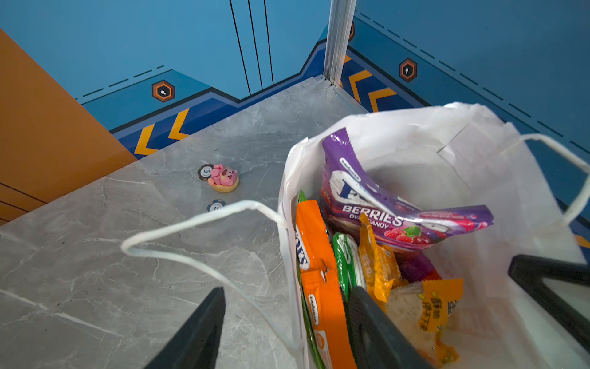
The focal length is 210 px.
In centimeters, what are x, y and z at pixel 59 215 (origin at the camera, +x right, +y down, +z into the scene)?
(-47.6, 6.8, 43.0)

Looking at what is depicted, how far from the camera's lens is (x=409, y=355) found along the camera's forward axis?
60 millimetres

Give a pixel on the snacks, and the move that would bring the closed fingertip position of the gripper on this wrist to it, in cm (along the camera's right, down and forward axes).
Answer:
[316,255], offset (2.4, 0.5, 7.0)

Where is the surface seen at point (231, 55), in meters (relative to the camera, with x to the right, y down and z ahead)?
(-0.127, -0.265, 0.467)

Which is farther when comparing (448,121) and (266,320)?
(266,320)

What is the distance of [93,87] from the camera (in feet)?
1.220

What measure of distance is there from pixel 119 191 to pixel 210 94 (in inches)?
11.26

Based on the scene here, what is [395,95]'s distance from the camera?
512 millimetres

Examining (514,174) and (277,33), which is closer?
(514,174)

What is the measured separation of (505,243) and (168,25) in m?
0.533

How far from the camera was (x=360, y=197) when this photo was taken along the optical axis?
161 millimetres

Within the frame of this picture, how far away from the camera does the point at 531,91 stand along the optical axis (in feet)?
1.014

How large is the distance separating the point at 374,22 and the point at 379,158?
40.5 centimetres

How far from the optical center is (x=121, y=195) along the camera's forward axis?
449 millimetres

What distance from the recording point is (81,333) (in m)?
0.332

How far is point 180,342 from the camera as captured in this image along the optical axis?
0.063 metres

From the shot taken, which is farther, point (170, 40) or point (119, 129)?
point (119, 129)

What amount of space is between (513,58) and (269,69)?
1.526 ft
